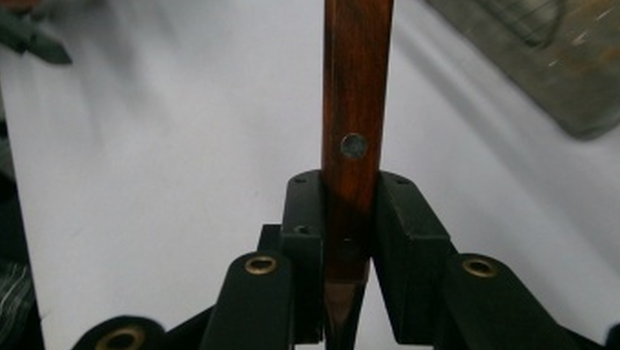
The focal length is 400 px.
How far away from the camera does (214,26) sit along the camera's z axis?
0.262 m

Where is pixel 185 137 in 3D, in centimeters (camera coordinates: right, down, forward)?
(-7.2, -2.2, 22.9)

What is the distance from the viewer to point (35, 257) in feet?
0.723

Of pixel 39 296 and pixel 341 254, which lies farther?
pixel 39 296

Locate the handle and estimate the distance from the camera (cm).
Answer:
[356, 119], 8.1 cm

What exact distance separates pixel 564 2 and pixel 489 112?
0.060 metres

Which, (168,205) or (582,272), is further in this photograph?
(168,205)

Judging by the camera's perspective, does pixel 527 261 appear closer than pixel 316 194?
No

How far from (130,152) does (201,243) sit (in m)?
0.081

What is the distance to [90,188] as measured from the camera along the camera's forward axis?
23.2 cm

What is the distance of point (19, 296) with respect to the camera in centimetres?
28.4

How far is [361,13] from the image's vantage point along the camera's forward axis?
0.073 metres

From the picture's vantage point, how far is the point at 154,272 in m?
0.198

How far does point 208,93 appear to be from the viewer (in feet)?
0.782

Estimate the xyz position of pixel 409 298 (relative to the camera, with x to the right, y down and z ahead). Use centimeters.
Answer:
(1.8, 2.2, 7.2)

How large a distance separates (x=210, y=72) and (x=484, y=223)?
0.177 m

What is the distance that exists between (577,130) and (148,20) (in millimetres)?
272

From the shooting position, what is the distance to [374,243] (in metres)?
0.089
